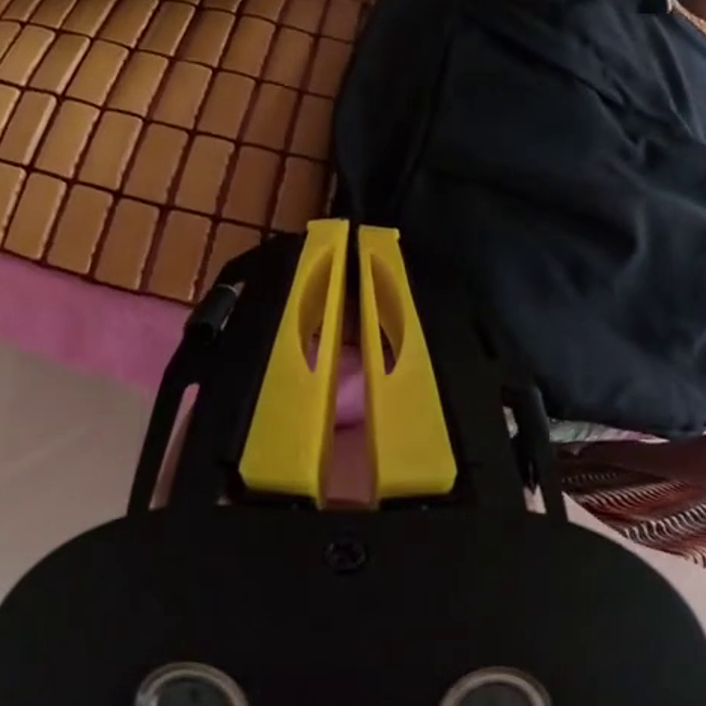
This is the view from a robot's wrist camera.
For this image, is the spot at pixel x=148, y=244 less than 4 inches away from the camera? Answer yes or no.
no
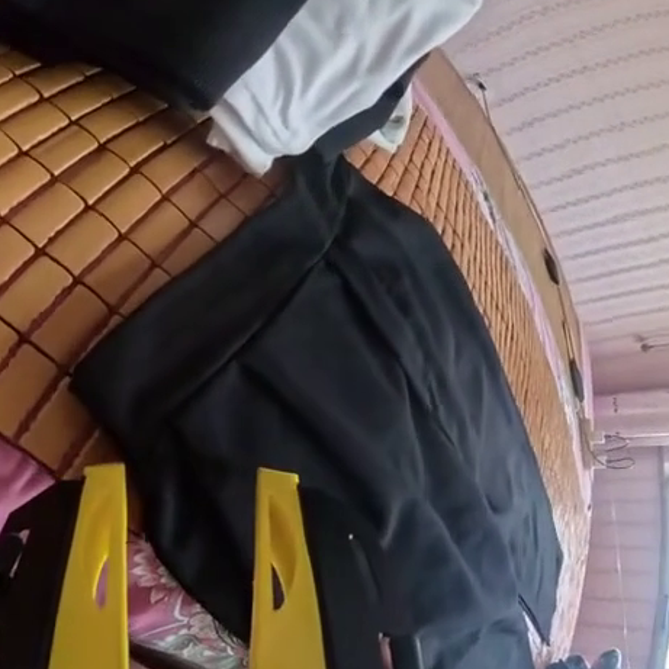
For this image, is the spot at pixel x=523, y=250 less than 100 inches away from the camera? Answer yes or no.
yes
